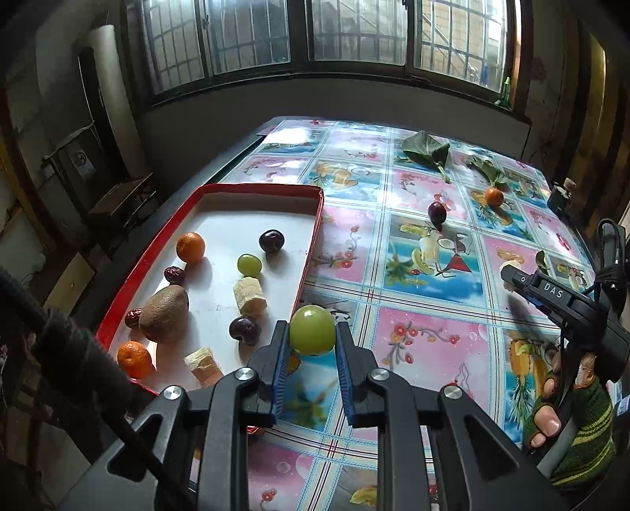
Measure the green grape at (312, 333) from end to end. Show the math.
Real size ≈ 2.4 cm
Opposite edges: (312, 305), (312, 355)
Apparent size = 355 − 305 = 50 px
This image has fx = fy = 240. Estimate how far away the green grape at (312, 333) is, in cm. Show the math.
Depth = focal length × real size / apparent size = 240 × 2.4 / 50 = 11.5 cm
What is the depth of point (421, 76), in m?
0.920
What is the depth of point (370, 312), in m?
0.225
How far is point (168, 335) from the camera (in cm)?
18.2
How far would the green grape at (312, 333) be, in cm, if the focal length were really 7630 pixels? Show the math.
Depth = focal length × real size / apparent size = 7630 × 2.4 / 50 = 366.2 cm
